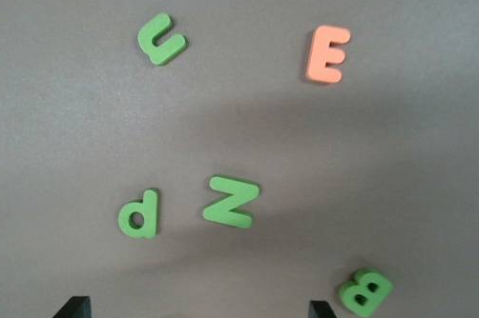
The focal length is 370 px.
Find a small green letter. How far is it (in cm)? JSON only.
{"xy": [147, 207], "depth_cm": 23.7}
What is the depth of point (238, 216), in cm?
23.9
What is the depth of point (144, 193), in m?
0.23
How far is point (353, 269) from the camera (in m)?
0.25
